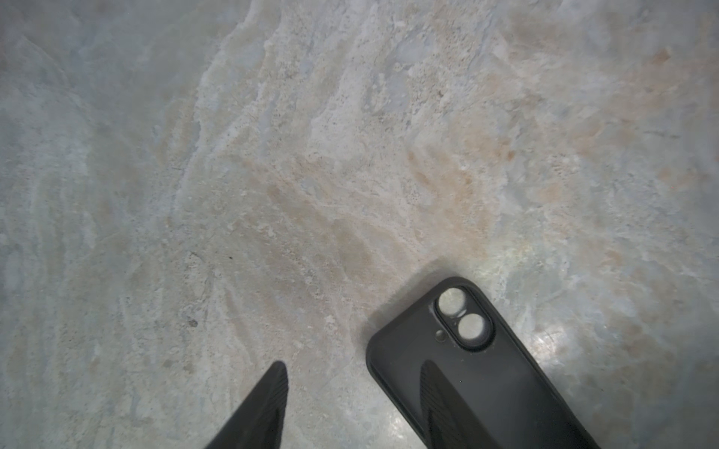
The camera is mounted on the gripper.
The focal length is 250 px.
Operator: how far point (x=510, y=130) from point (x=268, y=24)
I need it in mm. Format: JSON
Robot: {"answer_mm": 149}
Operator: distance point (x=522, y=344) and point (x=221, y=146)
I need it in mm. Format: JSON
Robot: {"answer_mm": 206}
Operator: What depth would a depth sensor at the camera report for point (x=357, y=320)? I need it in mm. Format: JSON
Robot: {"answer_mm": 149}
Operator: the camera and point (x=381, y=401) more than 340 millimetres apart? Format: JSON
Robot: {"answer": false}
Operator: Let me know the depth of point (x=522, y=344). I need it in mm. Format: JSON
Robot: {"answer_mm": 144}
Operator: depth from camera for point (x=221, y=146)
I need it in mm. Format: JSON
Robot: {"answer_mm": 148}
